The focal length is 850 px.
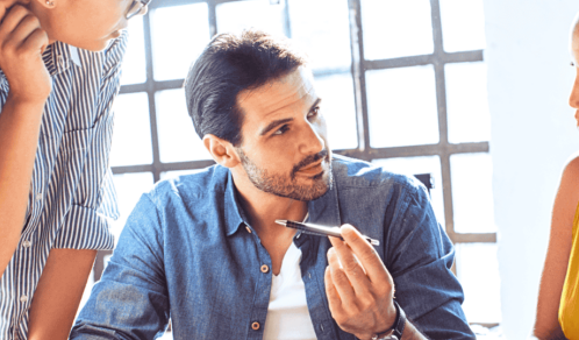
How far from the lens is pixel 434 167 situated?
10.1 feet

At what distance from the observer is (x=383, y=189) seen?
180 centimetres

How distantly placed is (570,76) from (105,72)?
4.84ft

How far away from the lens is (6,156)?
139 cm

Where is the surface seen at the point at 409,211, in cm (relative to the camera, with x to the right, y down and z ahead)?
(25, 9, 177)

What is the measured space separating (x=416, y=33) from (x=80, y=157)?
1759 millimetres

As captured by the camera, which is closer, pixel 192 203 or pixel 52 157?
pixel 52 157

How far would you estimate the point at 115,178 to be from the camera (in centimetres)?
369

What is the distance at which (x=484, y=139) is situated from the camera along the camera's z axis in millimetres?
2994

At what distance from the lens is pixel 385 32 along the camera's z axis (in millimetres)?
3111

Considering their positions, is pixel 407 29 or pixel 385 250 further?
pixel 407 29

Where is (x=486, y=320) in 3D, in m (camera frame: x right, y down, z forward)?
(0.72, 0.55, 3.06)

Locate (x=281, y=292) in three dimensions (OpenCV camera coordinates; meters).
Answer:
(-0.01, 0.26, 1.78)

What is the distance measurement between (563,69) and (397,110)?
748 mm

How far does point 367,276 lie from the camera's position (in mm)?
1419

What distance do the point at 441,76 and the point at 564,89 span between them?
573 millimetres

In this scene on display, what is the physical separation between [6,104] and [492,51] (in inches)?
64.9

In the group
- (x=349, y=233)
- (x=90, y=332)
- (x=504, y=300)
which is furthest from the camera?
(x=504, y=300)

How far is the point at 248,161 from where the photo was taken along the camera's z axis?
1.85 m

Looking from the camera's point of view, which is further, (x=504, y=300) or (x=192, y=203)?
(x=504, y=300)

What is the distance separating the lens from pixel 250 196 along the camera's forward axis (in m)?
1.89

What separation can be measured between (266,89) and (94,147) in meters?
0.40

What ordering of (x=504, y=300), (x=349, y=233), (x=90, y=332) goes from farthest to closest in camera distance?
(x=504, y=300) > (x=90, y=332) > (x=349, y=233)
